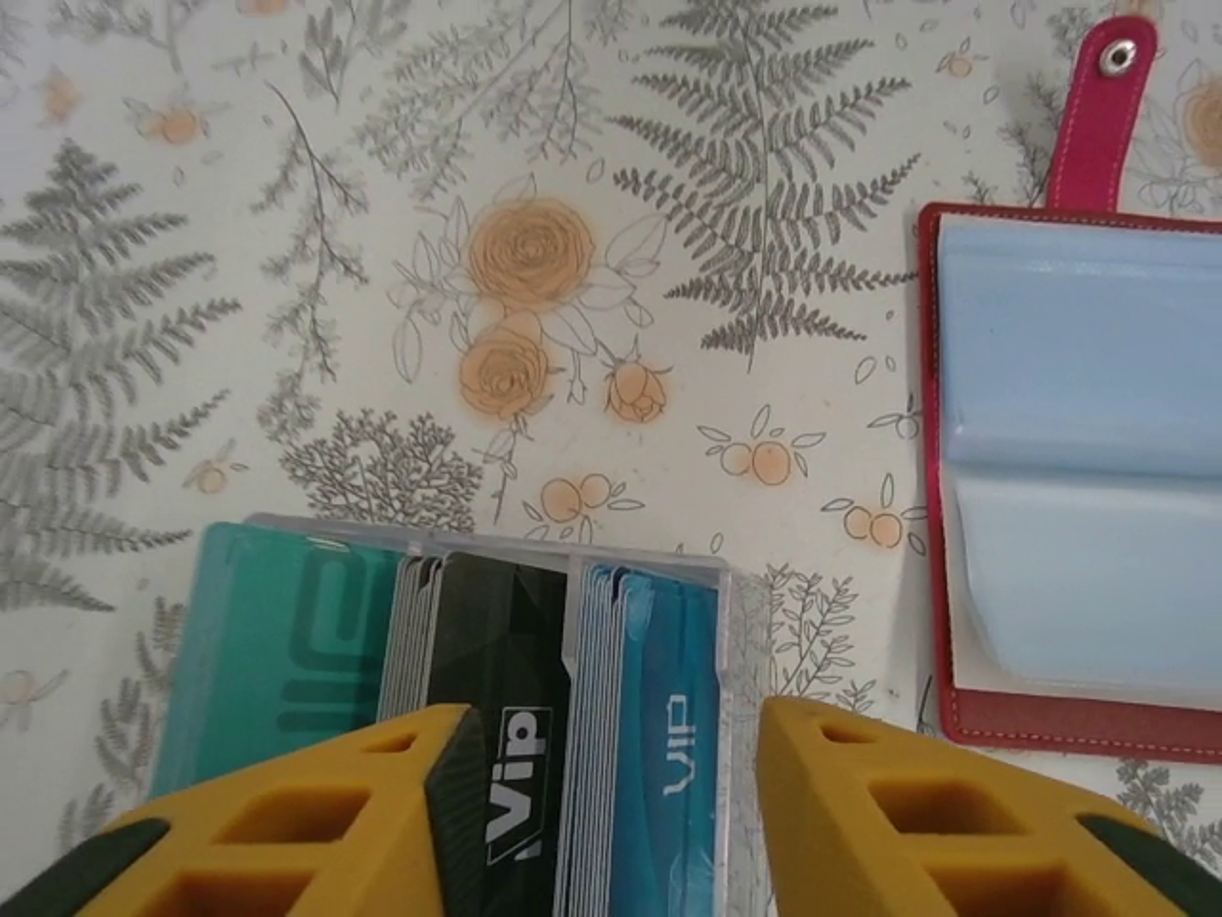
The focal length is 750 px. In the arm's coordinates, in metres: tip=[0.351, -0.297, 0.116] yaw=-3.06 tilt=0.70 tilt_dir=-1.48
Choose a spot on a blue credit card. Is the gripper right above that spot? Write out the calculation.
Blue credit card: pixel (673, 698)
Where the gripper would land: (621, 708)
Gap right in the picture ≈ 0.011 m
Gap up in the picture ≈ 0.002 m
Picture right, in the arm's axes = (cos(yaw), sin(yaw)) = (cos(-3.06), sin(-3.06)) = (-0.997, -0.082)
Picture up, in the arm's axes = (-sin(yaw), cos(yaw)) = (0.082, -0.997)
Move = gap right * picture right + gap up * picture up = 0.011 * (-0.997, -0.082) + 0.002 * (0.082, -0.997) = (-0.011, -0.003) m
Target = tip + move = (0.351, -0.297) + (-0.011, -0.003) = (0.340, -0.300) m
Distance to move = sqrt((-0.011)^2 + (-0.003)^2) = 0.011 m
Lined up (within 0.02 m)? 0.011 < 0.02, so yes
